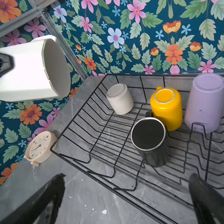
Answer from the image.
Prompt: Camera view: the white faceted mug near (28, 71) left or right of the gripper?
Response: left

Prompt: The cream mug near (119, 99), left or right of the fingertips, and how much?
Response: left by 0.013 metres

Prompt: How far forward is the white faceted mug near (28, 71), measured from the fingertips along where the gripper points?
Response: ~0.106 metres

